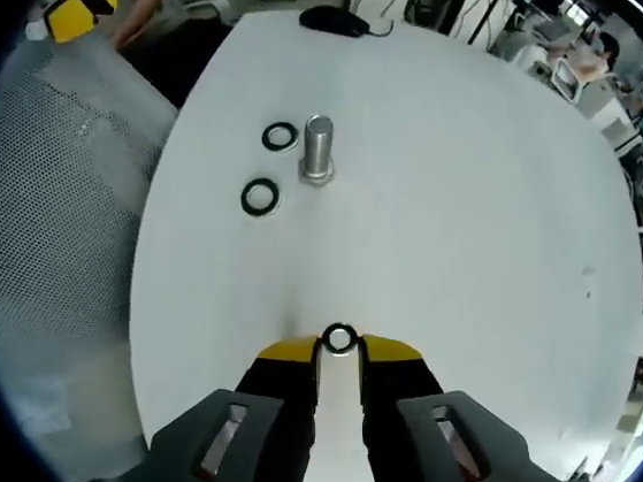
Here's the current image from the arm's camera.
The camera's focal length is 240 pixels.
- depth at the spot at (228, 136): 0.216 m.
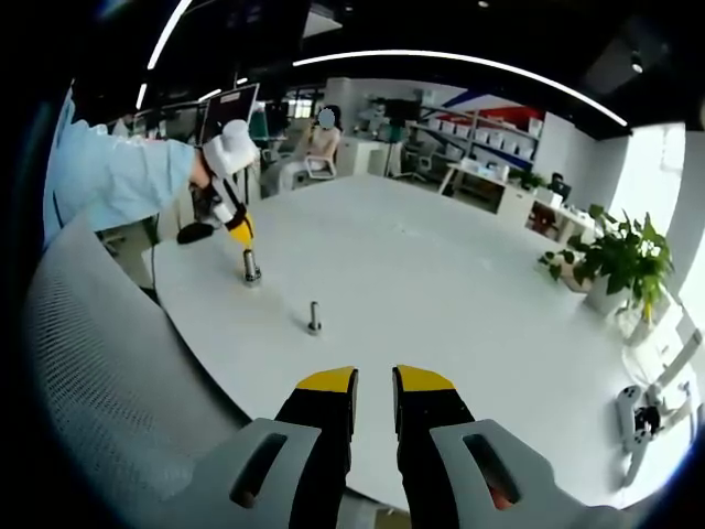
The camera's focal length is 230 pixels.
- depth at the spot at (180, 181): 0.232 m.
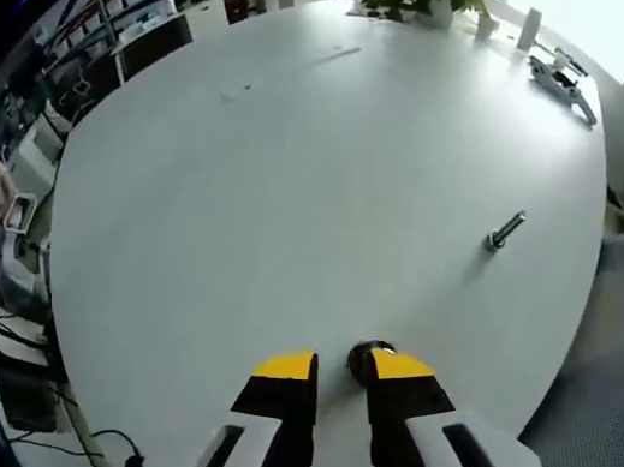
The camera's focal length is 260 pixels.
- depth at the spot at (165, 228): 0.264 m.
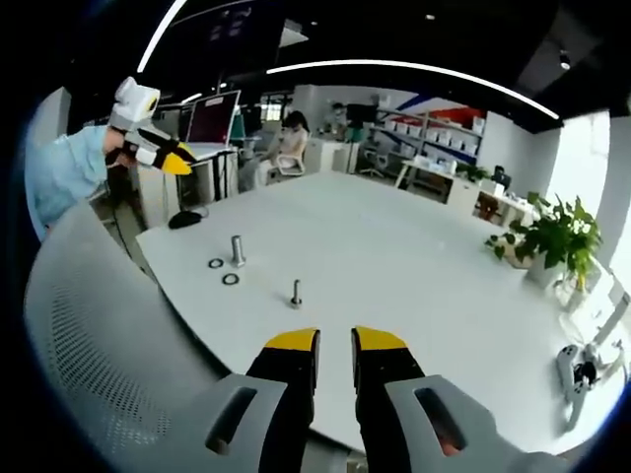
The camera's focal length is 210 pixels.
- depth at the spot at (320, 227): 0.616 m.
